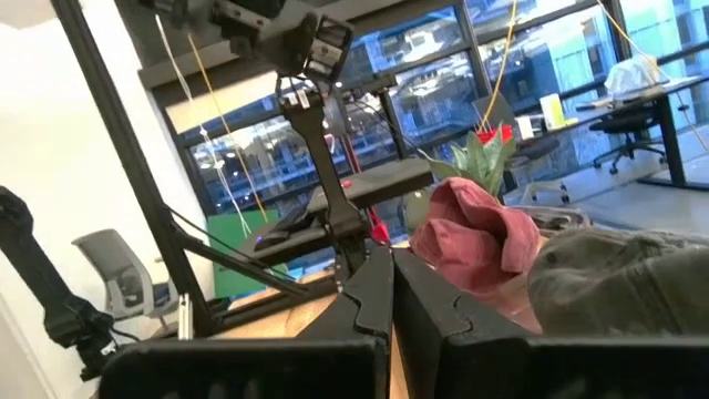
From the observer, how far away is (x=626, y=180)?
326.9 centimetres

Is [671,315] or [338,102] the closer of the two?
[671,315]

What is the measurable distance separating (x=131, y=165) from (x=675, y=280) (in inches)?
32.02

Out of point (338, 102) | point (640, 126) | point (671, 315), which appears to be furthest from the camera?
point (640, 126)

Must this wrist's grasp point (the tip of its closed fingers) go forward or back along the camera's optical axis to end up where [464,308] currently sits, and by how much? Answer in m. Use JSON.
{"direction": "back", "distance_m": 0.042}

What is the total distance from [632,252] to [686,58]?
5487 millimetres

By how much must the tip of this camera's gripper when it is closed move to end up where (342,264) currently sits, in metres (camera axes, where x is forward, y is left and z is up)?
(0.753, 0.055, -0.136)

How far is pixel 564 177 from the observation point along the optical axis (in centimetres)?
394.4

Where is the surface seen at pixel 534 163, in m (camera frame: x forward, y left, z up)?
(3.921, -1.900, 0.402)

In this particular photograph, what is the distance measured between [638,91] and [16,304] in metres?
4.373

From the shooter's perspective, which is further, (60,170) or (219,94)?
(219,94)

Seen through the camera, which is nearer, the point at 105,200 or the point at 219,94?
the point at 105,200

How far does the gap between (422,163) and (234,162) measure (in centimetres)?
313.5

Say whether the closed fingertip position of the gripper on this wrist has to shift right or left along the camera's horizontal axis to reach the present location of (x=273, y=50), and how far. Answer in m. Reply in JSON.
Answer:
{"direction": "left", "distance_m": 0.089}

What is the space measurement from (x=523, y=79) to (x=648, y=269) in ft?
14.554

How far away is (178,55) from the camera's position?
3697 millimetres

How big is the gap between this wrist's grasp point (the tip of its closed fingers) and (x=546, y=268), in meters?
0.247

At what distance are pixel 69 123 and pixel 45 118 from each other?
16.4 centimetres

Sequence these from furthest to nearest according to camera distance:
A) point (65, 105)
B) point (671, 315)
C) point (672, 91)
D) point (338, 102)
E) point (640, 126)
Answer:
point (640, 126) → point (65, 105) → point (672, 91) → point (338, 102) → point (671, 315)

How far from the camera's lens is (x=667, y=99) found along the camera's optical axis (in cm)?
261.7

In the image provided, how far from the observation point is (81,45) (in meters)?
0.660

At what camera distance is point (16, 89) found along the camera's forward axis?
2.577m

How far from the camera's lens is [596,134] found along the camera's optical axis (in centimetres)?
389.6

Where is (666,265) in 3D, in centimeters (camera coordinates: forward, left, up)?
(21.2, -18.2, -3.9)

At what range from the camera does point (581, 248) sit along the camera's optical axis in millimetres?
302

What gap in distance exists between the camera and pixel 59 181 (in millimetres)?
2667

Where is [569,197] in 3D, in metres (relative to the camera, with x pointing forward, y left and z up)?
(3.341, -1.955, 0.021)
